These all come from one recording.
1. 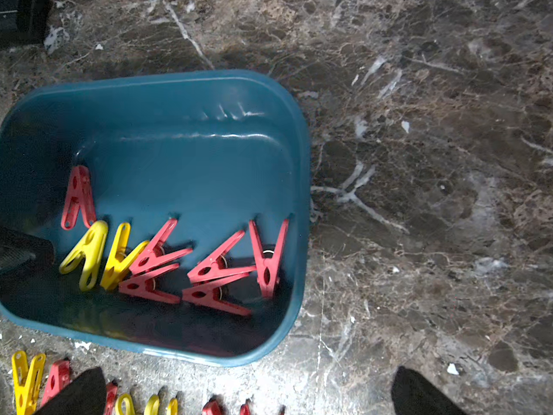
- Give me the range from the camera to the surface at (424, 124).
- ~22 centimetres.
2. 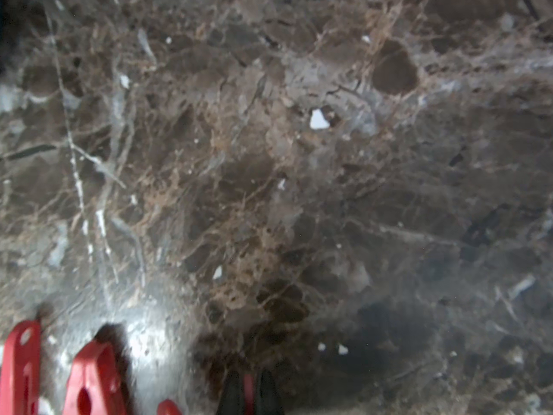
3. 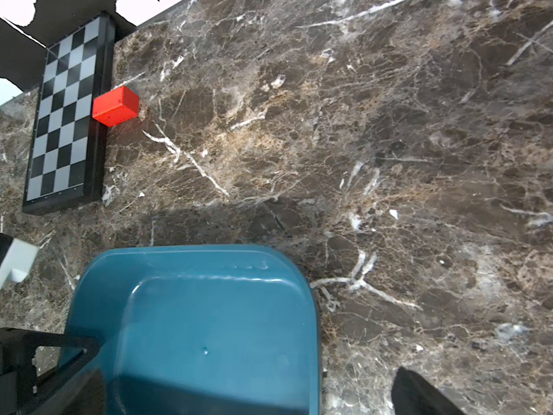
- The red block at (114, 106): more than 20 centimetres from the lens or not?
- Yes.
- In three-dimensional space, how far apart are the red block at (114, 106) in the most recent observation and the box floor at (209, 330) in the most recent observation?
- ~30 centimetres.
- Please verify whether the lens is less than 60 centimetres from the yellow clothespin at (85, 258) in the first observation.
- Yes.
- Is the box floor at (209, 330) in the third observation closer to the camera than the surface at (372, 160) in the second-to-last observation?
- No.
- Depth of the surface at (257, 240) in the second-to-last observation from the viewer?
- ~10 centimetres.
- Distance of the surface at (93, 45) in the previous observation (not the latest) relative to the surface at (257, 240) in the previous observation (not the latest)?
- ~8 centimetres.
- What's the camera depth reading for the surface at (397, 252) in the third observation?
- ~25 centimetres.
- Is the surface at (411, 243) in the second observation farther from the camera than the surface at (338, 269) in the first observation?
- No.
